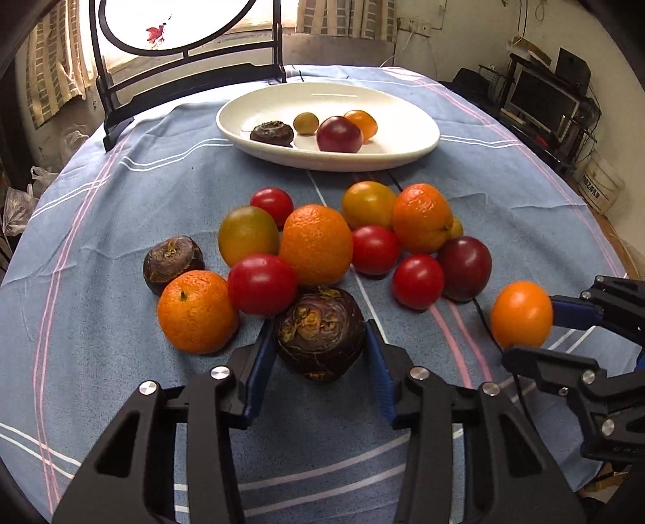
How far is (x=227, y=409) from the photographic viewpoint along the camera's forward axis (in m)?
0.06

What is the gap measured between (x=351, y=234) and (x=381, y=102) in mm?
286

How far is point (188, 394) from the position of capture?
7.0 centimetres

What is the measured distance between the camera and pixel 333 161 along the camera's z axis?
0.17 metres

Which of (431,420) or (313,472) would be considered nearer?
(431,420)

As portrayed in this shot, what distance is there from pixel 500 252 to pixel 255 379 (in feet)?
0.65

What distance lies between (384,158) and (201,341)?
17.4 centimetres

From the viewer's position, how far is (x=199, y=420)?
54mm

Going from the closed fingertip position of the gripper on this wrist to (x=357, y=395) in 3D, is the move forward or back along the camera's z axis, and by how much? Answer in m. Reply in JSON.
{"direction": "back", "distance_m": 0.023}

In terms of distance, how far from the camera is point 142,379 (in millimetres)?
101

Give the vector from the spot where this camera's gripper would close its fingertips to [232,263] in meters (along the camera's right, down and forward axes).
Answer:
(-0.047, -0.036, 0.000)

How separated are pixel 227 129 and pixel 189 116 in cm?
19.7

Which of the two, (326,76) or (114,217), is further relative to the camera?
(326,76)

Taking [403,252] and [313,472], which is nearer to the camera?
[313,472]

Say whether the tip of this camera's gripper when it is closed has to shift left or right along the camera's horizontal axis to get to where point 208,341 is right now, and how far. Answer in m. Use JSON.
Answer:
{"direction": "left", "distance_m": 0.051}

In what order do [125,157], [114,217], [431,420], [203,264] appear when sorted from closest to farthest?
[431,420], [203,264], [114,217], [125,157]

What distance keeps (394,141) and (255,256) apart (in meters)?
0.23

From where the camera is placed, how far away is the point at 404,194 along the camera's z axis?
13.5 cm

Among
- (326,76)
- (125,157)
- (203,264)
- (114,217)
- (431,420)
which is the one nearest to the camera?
(431,420)

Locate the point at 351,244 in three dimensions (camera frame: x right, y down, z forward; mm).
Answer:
(17, -11, 132)

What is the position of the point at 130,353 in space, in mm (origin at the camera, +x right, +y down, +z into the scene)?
(-112, 52, 108)

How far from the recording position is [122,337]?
11.3cm

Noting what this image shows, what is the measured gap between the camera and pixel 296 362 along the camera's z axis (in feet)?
0.34

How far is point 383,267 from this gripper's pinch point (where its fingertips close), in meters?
0.05

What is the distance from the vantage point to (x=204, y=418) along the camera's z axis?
5.5cm

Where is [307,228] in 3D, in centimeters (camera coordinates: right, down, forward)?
(-0.5, -1.8, 11.9)

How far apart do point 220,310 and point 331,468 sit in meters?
0.09
